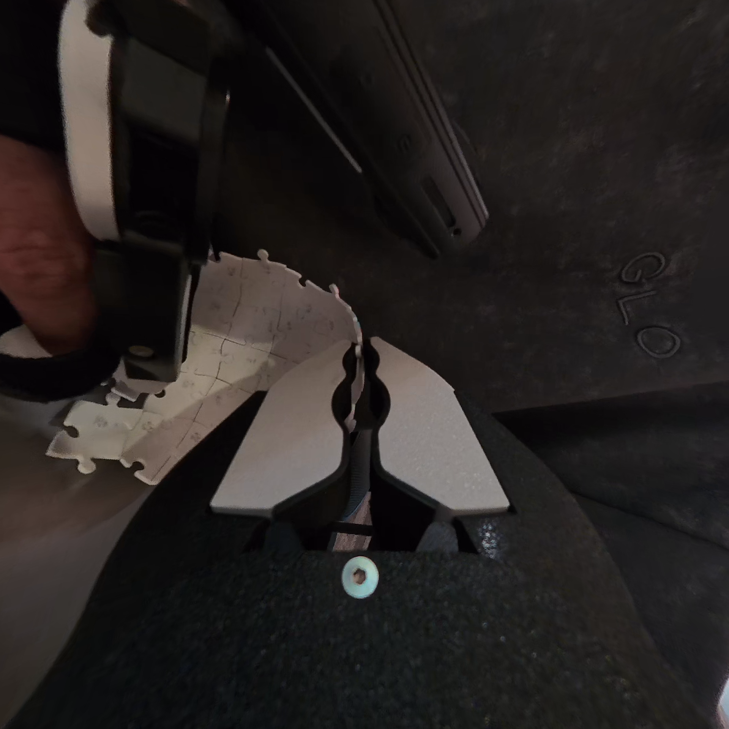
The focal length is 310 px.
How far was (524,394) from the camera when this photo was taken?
241mm

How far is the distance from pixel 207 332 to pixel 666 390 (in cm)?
31.4

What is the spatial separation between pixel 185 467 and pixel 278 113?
0.706 feet

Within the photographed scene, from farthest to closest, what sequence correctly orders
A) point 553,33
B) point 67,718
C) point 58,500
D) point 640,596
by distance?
1. point 640,596
2. point 553,33
3. point 58,500
4. point 67,718

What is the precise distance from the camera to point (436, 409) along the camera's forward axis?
0.088m

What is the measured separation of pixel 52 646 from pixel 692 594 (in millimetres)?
357

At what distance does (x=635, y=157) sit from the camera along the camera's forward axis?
169 millimetres

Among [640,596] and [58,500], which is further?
[640,596]

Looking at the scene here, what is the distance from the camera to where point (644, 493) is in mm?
230

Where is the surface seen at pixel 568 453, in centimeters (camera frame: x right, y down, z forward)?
(16.3, 7.2, 24.5)

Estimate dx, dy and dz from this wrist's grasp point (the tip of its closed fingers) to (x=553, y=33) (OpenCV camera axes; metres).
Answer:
(0.098, -0.160, 0.014)

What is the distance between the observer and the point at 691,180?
0.558 feet

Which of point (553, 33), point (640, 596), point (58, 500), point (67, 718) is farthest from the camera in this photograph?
point (640, 596)

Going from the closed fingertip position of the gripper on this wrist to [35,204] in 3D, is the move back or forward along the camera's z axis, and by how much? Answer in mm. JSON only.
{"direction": "back", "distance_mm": 85}

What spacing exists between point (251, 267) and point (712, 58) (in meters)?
0.251

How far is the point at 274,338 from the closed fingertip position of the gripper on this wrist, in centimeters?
6.6

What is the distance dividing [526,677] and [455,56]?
0.247 metres

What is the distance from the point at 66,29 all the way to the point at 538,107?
0.209 m

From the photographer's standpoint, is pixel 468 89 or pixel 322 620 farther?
pixel 468 89

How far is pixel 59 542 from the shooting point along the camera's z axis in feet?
0.405

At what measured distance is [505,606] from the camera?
0.046m

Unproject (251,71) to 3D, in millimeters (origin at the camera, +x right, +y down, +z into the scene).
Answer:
(-67, -174, 182)

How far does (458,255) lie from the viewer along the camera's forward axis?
0.694ft

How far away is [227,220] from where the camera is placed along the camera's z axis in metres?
0.213

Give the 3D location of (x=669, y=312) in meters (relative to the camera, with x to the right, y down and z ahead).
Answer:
(0.197, -0.034, 0.198)

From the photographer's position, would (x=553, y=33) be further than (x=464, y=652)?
Yes

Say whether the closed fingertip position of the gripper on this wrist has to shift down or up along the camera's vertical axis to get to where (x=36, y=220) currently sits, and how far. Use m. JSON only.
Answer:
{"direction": "up", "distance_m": 0.018}
